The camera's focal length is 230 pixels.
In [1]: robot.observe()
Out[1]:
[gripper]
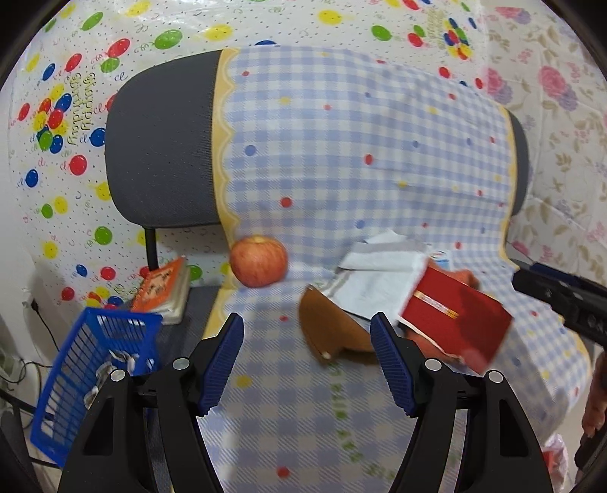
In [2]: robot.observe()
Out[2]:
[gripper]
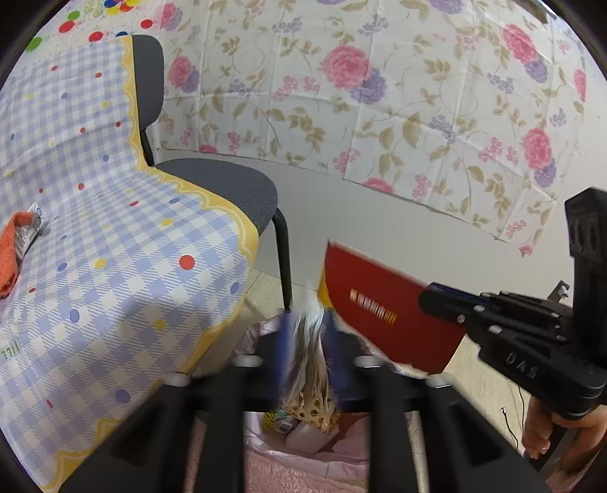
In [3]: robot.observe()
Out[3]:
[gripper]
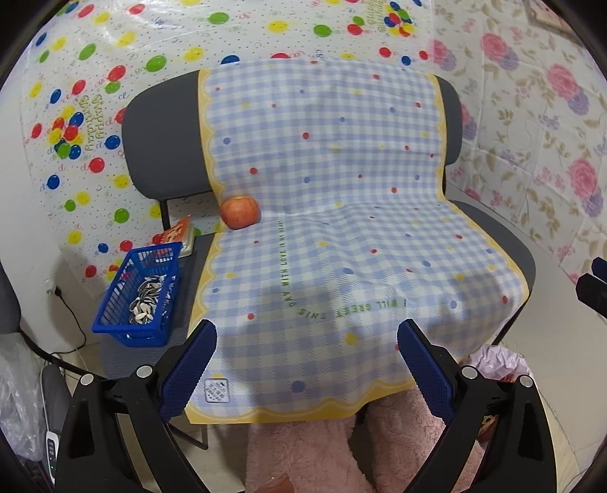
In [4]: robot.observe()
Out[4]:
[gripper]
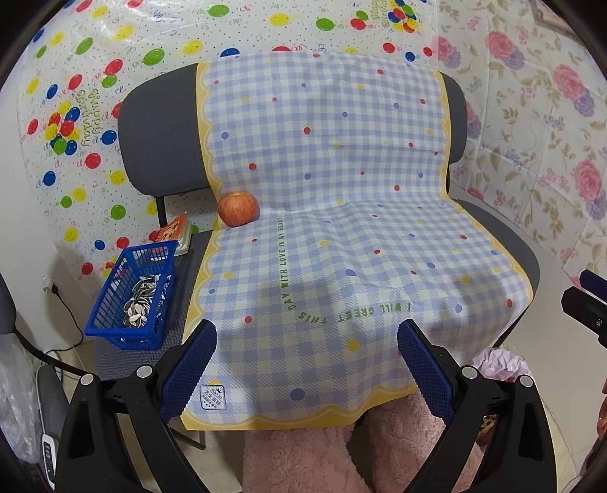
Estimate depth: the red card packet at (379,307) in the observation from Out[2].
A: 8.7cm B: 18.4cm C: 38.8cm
B
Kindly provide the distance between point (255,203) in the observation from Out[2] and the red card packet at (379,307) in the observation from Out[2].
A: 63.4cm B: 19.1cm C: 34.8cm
B
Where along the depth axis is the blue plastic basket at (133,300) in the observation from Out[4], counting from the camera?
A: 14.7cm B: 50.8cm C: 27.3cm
C
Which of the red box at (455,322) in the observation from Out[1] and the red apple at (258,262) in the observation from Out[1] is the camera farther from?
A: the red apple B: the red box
A
